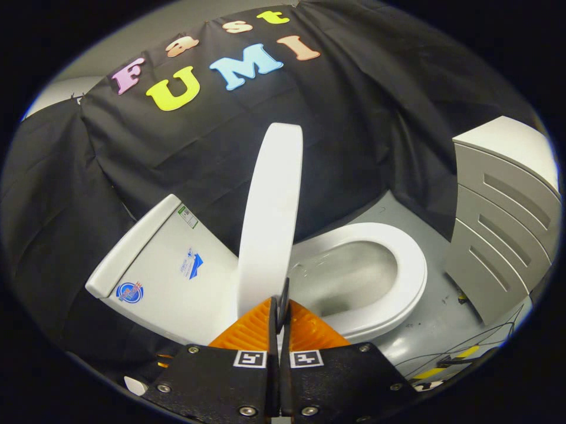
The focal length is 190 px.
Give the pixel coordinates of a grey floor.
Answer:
(430, 330)

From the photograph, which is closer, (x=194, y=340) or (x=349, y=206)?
(x=194, y=340)

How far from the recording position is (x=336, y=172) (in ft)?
3.489

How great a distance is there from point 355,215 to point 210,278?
93.5 centimetres

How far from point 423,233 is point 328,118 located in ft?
2.784

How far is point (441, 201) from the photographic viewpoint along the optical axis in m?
0.724

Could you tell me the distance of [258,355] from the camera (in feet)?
0.202

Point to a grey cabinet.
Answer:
[501, 235]

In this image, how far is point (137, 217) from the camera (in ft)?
2.895

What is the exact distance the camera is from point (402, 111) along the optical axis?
708 mm

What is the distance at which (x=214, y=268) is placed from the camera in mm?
447

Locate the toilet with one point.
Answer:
(365, 277)

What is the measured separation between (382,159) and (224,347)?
4.169 ft

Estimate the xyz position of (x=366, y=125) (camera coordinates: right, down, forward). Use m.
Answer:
(0.501, -0.605, 0.984)

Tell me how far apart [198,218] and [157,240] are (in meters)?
0.728

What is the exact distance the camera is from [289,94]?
871 mm

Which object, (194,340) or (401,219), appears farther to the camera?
(401,219)

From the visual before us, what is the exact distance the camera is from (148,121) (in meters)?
0.785

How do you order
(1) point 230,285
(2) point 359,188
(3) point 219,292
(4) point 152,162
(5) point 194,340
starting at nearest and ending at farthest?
(5) point 194,340 < (3) point 219,292 < (1) point 230,285 < (4) point 152,162 < (2) point 359,188

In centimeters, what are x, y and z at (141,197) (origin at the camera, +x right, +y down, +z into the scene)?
(-77.5, -10.1, 85.7)
